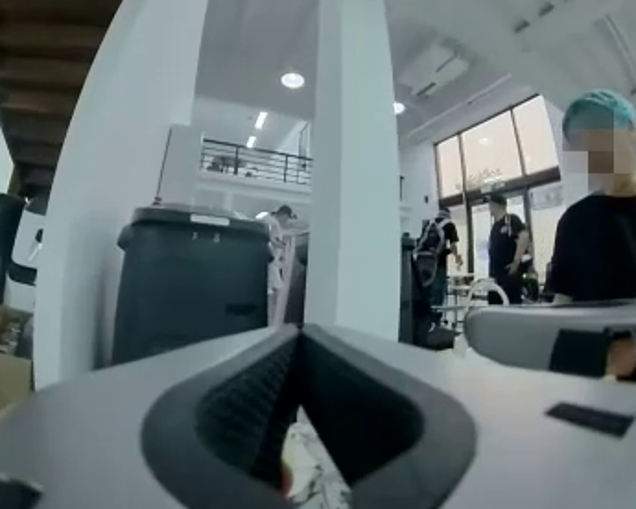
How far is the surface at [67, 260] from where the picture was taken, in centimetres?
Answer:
Around 65.9 centimetres
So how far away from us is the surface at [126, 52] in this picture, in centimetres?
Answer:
Around 70.3 centimetres
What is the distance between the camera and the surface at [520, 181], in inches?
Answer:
Around 161.8 inches
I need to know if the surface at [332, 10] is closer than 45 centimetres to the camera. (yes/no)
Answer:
No
